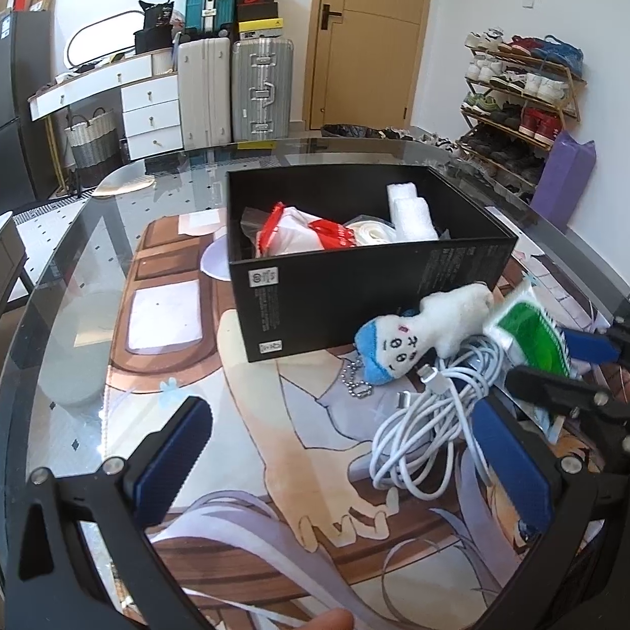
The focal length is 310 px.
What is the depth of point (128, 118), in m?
1.20
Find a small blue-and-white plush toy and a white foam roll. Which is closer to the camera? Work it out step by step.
Small blue-and-white plush toy: at (391, 342), depth ≈ 16.8 cm
White foam roll: at (413, 221), depth ≈ 20.4 cm
Comparison: 16.8 < 20.4
Closer: small blue-and-white plush toy
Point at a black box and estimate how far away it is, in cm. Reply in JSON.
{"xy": [303, 301], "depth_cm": 15.8}
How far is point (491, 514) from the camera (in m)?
0.12
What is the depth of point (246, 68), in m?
1.27
